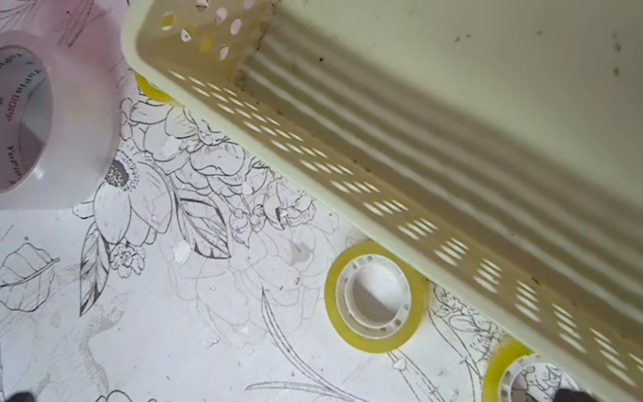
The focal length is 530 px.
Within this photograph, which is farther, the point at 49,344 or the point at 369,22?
the point at 49,344

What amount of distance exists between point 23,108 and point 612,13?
1.038 feet

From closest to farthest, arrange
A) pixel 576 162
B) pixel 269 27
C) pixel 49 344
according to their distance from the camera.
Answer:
1. pixel 576 162
2. pixel 269 27
3. pixel 49 344

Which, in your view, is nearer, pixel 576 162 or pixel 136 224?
pixel 576 162

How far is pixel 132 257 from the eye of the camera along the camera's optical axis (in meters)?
0.315

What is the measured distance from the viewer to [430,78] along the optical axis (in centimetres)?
26.0

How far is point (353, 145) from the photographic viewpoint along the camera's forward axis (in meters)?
0.272

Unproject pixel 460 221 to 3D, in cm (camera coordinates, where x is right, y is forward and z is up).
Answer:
(6.5, 25.5, -0.7)

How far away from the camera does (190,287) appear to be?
0.991 feet

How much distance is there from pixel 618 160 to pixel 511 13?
0.077m

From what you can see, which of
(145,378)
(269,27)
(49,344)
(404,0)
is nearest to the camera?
(404,0)

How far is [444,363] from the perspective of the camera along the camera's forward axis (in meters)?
0.259

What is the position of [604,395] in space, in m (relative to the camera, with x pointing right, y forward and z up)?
(0.079, 0.161, -0.049)

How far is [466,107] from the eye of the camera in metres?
0.254

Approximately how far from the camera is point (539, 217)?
0.800 feet

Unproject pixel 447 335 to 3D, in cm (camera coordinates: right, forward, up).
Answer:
(5.8, 25.9, -5.6)

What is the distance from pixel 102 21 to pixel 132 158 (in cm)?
9.0

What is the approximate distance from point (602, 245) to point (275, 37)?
18.5cm

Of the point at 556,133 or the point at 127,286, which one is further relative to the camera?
the point at 127,286

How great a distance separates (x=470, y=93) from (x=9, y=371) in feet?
1.043

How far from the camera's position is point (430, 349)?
26.1cm

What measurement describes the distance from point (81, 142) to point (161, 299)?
9.6cm

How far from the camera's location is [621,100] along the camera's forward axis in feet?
0.766
